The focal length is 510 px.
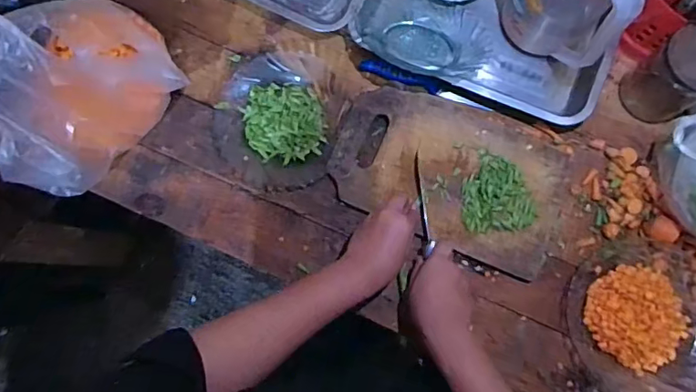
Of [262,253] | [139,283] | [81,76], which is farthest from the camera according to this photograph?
[139,283]

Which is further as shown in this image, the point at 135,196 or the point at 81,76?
the point at 135,196

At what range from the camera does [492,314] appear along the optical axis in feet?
2.16

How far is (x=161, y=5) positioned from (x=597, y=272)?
0.69 m

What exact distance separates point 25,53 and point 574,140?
661 mm

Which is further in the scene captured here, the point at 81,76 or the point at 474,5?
the point at 474,5

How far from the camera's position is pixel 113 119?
64.5 centimetres

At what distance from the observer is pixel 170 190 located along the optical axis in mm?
710

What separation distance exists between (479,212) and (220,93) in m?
0.39

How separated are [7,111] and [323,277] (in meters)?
0.40

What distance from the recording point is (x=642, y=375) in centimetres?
62.6

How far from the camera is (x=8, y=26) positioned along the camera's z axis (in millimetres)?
516

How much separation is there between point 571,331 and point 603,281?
7.5 cm

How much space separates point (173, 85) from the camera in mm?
677

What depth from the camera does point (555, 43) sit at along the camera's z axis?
677mm

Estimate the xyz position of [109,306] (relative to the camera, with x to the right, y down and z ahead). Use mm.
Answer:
(-636, 295, 1417)

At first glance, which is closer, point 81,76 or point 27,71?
point 27,71

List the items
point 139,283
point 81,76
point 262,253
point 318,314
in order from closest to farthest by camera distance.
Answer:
1. point 318,314
2. point 81,76
3. point 262,253
4. point 139,283

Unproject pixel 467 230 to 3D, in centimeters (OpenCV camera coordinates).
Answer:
(15.5, 4.4, 66.0)

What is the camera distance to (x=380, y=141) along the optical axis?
68.5 cm

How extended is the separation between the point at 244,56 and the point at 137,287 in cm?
93.8

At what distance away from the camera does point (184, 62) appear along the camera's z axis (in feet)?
2.42

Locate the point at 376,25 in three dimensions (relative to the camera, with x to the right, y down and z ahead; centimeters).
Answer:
(4.0, -23.8, 70.5)
